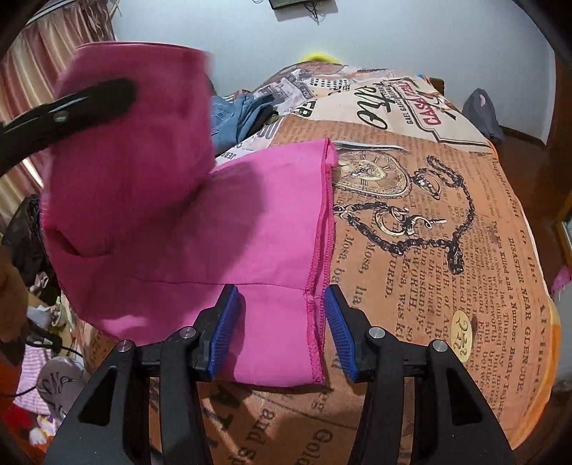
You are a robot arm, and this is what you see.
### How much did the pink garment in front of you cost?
I can't tell what it cost from a photo.

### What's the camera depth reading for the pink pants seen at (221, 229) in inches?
The z-distance from the camera to the pink pants seen at (221, 229) is 6.2 inches.

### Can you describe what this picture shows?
My gripper is over a bed with a printed cover, where a pink piece of clothing is partly lying flat and partly raised up, with some blue fabric further back.

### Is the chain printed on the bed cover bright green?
No, it's dark, nearly black.

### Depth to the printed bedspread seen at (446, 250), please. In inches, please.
The camera is separated from the printed bedspread seen at (446, 250) by 5.9 inches.

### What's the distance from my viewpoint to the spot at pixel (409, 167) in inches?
The spot at pixel (409, 167) appears at a camera distance of 10.0 inches.

